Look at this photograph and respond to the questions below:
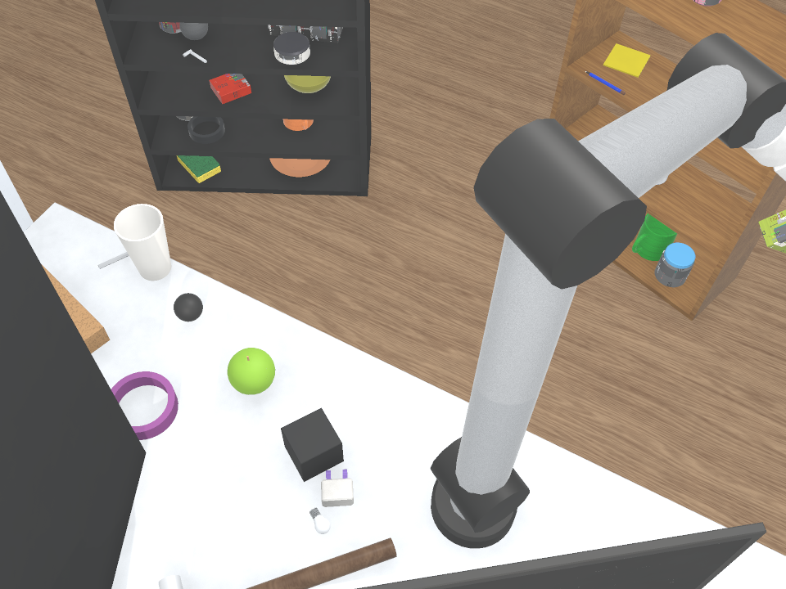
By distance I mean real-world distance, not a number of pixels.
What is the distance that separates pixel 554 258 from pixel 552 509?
0.625m

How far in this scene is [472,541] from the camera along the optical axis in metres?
1.039

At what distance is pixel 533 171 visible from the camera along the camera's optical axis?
571 millimetres

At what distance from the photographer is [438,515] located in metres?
1.054

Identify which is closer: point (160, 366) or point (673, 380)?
point (160, 366)

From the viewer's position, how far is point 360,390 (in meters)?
1.191

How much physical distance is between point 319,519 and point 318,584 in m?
0.081

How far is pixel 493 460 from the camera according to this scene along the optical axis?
2.929 ft

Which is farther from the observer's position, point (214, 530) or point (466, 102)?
point (466, 102)

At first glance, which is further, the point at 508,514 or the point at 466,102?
the point at 466,102

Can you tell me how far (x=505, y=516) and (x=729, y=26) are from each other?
113.0 centimetres

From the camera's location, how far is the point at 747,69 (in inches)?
33.31

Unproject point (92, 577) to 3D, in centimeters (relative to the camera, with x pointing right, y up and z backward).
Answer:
(-34.7, -32.7, -96.1)

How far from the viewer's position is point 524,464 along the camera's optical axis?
3.709ft

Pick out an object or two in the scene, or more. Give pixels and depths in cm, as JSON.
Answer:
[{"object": "bulb", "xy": [320, 521], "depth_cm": 106.1}, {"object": "cup", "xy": [147, 249], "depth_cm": 122.0}]

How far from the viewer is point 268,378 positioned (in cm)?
115.5

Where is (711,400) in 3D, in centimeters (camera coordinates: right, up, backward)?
(75.1, -25.0, -196.7)

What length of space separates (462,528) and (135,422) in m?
0.474
